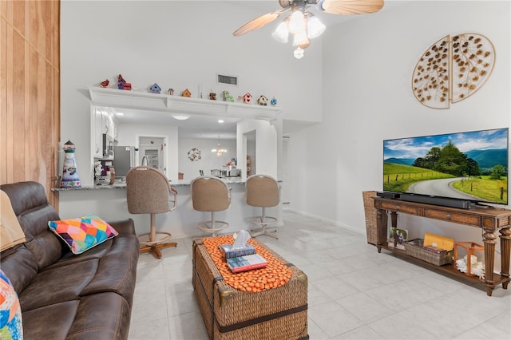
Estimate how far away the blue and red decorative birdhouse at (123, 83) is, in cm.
336.3
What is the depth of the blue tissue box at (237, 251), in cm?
173.1
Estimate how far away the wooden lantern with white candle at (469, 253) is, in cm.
229.9
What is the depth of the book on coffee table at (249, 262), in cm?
156.5
